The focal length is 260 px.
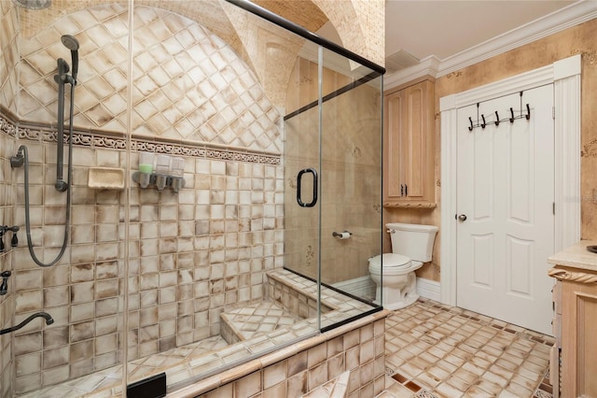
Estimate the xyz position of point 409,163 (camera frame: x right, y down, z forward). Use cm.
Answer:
(120, -39, 279)

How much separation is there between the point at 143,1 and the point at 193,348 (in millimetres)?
2218

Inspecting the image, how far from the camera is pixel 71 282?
1.37 meters

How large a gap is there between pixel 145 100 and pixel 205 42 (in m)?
0.62

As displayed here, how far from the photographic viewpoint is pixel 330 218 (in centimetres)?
168

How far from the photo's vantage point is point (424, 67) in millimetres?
2627

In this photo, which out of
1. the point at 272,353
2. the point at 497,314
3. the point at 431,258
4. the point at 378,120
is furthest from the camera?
the point at 431,258

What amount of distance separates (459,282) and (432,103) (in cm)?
183

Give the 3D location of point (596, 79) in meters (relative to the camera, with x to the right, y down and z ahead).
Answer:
(2.12, -0.85, 1.84)

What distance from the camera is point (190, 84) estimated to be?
1773 mm

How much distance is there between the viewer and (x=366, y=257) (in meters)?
1.74

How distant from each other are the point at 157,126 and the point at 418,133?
2.43m

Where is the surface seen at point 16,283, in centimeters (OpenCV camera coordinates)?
(-132, 39, 121)

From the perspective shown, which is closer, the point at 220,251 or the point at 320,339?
the point at 320,339

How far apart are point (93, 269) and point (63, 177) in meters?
0.51

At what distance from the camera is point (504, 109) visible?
226 centimetres

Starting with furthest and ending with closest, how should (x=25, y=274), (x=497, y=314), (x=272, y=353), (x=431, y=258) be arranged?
(x=431, y=258), (x=497, y=314), (x=25, y=274), (x=272, y=353)

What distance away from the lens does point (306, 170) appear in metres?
1.70

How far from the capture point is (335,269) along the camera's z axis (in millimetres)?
1643

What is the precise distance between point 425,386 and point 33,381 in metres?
2.00

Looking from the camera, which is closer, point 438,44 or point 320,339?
point 320,339

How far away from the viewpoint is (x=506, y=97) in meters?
2.26

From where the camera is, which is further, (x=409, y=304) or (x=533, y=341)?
(x=409, y=304)
